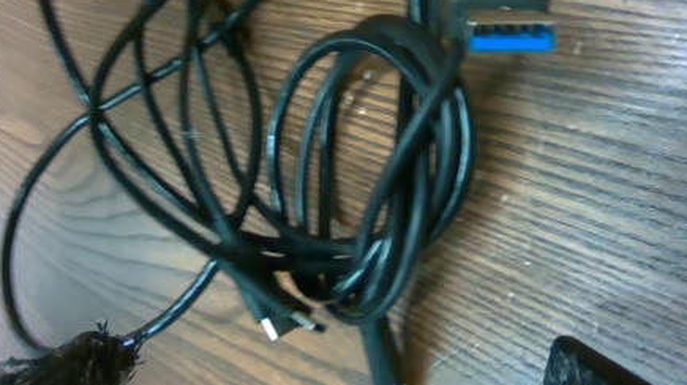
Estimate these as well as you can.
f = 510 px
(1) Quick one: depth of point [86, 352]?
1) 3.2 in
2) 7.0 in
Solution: 1
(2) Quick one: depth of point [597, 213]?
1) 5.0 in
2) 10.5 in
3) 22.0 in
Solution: 1
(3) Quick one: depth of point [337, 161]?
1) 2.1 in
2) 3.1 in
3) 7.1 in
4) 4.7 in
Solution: 3
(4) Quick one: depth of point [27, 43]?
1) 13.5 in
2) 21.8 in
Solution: 1
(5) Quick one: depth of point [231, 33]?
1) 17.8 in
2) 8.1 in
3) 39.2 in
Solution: 2
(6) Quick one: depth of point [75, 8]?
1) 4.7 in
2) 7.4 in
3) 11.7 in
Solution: 3
